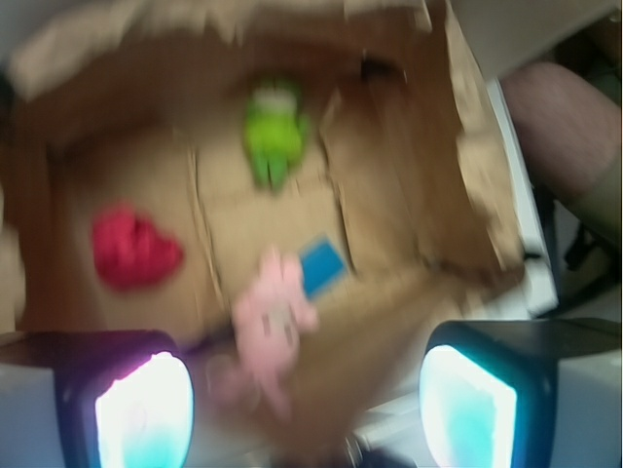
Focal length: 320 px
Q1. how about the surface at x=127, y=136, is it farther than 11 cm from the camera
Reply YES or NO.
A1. YES.

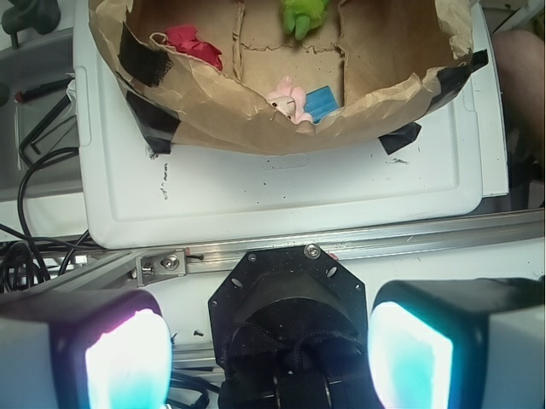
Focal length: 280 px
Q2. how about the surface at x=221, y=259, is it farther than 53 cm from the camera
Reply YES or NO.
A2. NO.

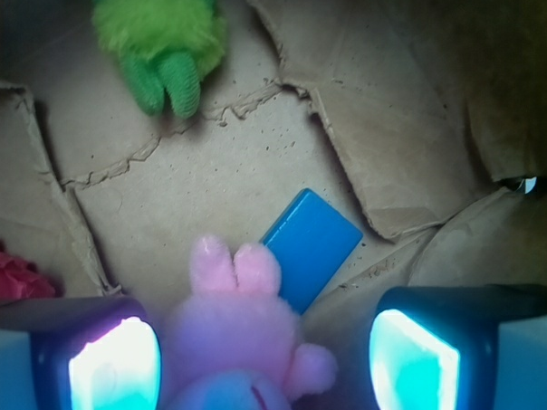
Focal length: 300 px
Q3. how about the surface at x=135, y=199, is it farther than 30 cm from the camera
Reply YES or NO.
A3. NO.

